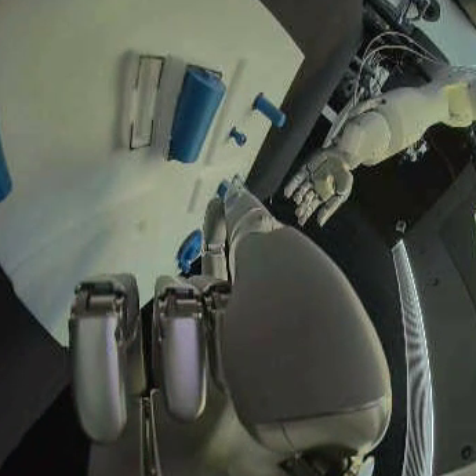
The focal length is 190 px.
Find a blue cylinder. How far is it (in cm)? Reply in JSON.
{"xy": [262, 105], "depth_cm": 21.0}
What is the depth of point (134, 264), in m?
0.22
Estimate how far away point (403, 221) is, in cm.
219.5
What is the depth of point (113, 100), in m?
0.09
